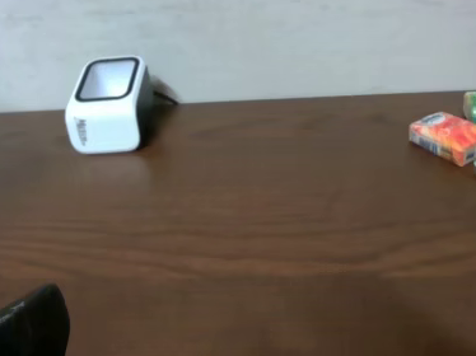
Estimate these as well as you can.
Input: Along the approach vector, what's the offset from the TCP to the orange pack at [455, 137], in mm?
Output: 323 millimeters
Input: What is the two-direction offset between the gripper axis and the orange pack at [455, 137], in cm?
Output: 19.1 centimeters right / 8.4 centimeters down
